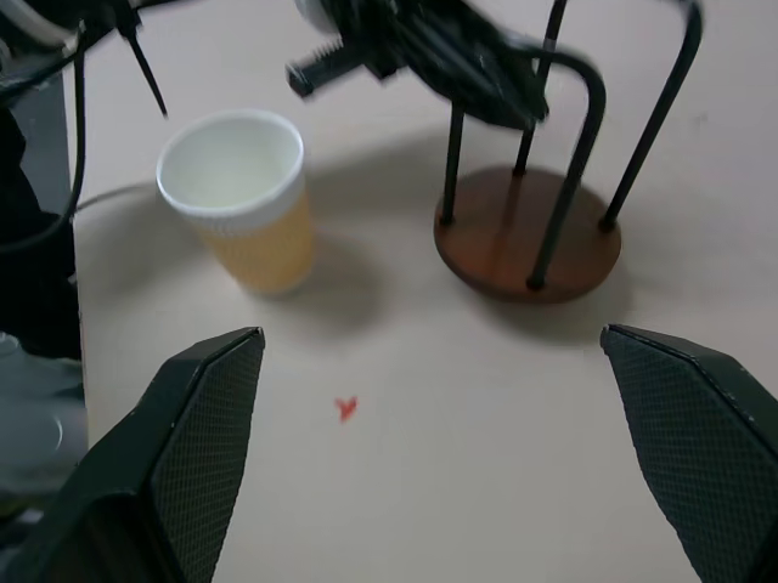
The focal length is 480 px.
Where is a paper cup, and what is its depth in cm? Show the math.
Location: (231, 170)
Edges: (224, 113), (243, 285)
Apparent size = √((243 − 224)² + (285 − 113)²) = 173 px
Actual size ≈ 9.4 cm
Distance from the camera = focal length × actual size / apparent size = 480 × 9.4 / 173 = 26.1 cm
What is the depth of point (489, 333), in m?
0.270
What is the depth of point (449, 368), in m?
0.260
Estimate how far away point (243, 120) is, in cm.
25.4
